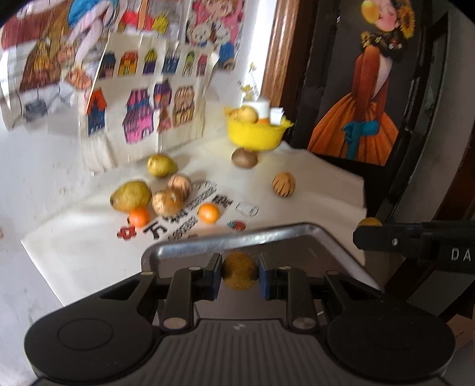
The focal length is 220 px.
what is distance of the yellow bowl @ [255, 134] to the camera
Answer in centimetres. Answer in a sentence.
The distance between the lens and the yellow bowl @ [255, 134] is 59.0 cm.

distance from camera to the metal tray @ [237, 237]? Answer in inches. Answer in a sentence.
The metal tray @ [237, 237] sits 12.8 in from the camera.

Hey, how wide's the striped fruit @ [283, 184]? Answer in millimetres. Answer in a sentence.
The breadth of the striped fruit @ [283, 184] is about 49 mm.

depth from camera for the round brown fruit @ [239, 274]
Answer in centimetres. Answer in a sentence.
In camera coordinates, the round brown fruit @ [239, 274] has a depth of 13.4 cm.

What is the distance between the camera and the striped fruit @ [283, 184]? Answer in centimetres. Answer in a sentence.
Relative to the camera, the striped fruit @ [283, 184] sits at a depth of 44.4 cm.

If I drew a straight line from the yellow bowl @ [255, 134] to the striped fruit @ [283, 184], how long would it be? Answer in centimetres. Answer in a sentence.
The vector from the yellow bowl @ [255, 134] to the striped fruit @ [283, 184] has a length of 21.7 cm.

